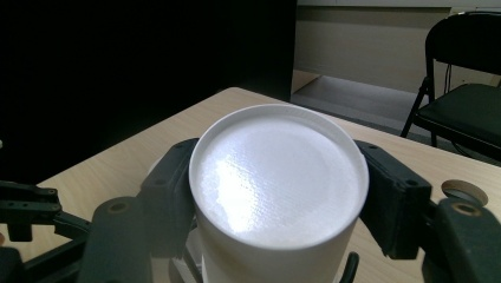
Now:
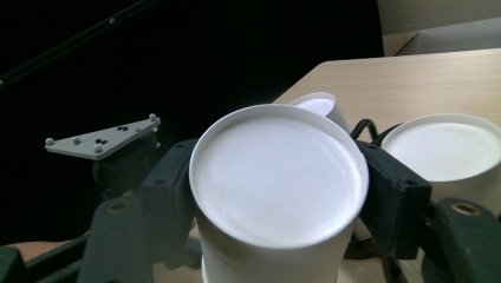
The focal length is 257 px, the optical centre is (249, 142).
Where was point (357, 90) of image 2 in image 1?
hidden
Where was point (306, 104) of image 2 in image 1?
hidden
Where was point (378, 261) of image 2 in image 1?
out of view
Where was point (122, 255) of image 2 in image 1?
on the gripper
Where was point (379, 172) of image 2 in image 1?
on the gripper
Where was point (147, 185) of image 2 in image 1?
on the gripper
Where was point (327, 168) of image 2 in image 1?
moved
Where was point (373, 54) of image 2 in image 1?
[283, 85]
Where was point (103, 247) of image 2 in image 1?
on the gripper
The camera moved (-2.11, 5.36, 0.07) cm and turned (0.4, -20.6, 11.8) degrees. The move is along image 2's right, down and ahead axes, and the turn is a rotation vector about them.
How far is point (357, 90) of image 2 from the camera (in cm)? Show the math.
In image 1: hidden, so can't triangulate
Depth by eye ~ 49.5 cm
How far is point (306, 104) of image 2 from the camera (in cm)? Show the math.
In image 1: hidden, so can't triangulate
Depth by eye ~ 23.0 cm
